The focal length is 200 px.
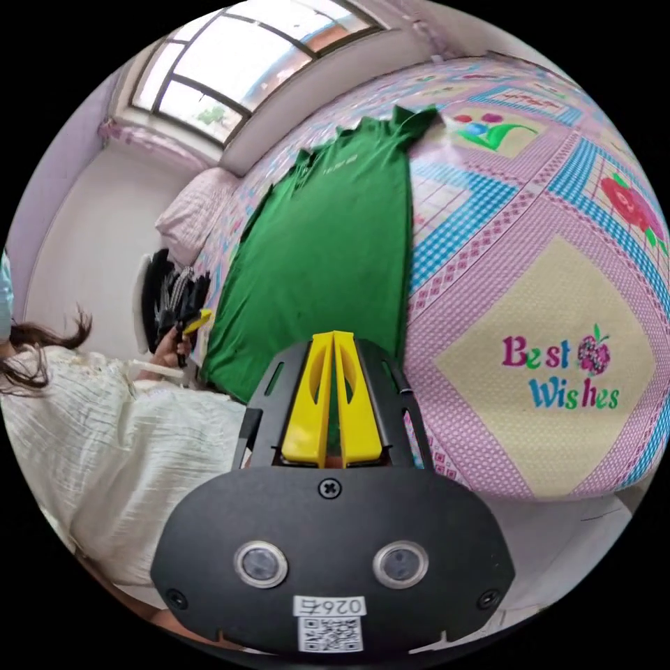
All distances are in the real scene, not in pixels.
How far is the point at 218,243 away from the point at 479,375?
4.884ft

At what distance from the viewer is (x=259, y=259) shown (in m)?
0.500

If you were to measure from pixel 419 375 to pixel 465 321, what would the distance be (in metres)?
0.074

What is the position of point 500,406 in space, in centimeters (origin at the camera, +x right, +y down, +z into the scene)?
(15.8, 6.4, 14.1)

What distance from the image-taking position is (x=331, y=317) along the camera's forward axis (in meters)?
0.282

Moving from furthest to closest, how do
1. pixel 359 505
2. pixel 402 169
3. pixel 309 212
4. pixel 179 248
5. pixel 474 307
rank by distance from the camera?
pixel 179 248 > pixel 309 212 > pixel 402 169 > pixel 474 307 > pixel 359 505

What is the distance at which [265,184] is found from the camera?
83.5 centimetres

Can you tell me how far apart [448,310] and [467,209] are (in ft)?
0.459

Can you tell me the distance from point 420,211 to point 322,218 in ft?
0.696

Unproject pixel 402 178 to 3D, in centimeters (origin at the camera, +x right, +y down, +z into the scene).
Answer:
(11.0, -26.1, 24.5)

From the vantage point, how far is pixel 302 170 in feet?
1.688

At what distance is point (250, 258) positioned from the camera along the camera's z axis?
54.5 centimetres

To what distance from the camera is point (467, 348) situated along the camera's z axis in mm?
168

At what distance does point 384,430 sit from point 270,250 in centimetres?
51.9

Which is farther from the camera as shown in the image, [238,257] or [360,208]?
[238,257]

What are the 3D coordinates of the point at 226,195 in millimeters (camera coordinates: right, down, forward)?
(-1212, -1610, 1666)

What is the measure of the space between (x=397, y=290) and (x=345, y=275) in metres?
0.093

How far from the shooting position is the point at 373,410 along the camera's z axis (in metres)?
0.074

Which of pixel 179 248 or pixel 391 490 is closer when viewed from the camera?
pixel 391 490

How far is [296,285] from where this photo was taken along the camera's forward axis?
0.359 meters

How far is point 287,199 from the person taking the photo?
51.3 centimetres

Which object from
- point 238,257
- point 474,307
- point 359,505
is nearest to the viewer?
point 359,505

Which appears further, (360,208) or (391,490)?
(360,208)
